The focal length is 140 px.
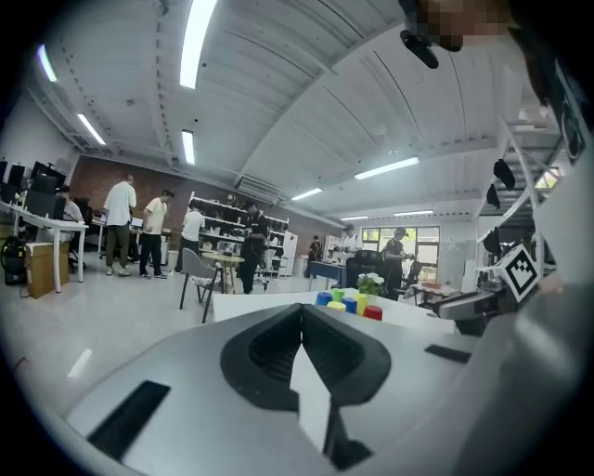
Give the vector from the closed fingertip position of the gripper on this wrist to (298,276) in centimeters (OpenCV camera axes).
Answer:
(-4.8, 134.8, 479.6)

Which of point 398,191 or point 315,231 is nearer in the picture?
point 398,191

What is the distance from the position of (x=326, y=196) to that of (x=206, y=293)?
4.265 meters

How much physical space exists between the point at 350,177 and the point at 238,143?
8.500 ft

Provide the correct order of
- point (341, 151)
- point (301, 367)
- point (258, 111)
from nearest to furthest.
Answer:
point (301, 367)
point (258, 111)
point (341, 151)

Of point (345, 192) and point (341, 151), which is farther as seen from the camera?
point (345, 192)

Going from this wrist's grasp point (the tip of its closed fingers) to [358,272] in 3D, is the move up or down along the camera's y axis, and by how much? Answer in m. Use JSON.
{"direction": "down", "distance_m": 0.365}

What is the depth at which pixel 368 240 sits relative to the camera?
207.08 inches

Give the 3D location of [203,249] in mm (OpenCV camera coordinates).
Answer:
(-2473, 315, 3208)

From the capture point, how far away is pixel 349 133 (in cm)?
192.1

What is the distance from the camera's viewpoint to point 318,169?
3.160 m

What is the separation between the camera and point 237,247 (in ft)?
12.124

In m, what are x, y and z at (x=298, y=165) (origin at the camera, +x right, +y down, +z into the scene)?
(-0.027, -1.700, 3.119)

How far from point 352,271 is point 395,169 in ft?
8.183

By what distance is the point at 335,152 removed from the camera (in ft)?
8.016

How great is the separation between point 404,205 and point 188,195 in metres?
6.783

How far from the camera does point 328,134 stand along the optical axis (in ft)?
6.660

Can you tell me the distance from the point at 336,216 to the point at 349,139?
352.3 cm

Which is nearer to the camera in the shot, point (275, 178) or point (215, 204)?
point (215, 204)

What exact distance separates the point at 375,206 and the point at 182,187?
639.4 cm

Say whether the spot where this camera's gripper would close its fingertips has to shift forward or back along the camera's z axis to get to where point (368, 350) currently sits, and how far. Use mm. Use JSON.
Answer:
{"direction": "back", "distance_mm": 60}

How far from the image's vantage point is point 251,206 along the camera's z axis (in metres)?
2.185

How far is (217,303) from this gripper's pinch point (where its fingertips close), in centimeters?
40.5

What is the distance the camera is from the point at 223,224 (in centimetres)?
359.6

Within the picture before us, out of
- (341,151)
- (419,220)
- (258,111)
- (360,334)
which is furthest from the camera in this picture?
(419,220)

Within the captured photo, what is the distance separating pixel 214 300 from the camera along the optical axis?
0.389 meters

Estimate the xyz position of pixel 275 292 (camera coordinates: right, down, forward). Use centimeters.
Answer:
(-52.7, 119.2, 289.8)
